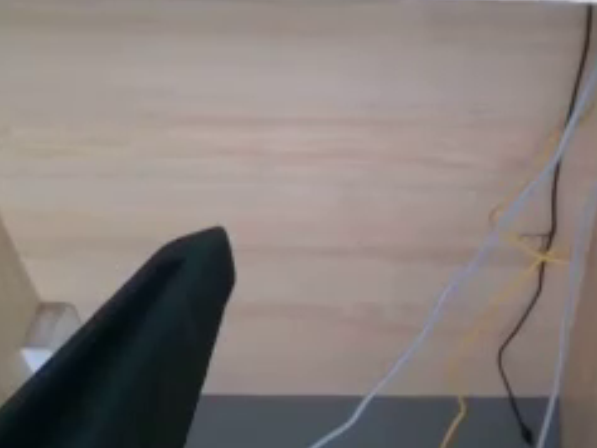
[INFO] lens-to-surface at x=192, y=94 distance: 98cm
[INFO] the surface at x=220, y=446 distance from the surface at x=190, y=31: 64cm
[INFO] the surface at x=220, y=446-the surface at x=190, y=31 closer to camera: the surface at x=190, y=31
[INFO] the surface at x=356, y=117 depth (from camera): 96cm
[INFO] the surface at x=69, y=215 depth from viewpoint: 114cm
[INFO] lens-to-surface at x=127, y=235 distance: 115cm
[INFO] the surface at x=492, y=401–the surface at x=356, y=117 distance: 55cm
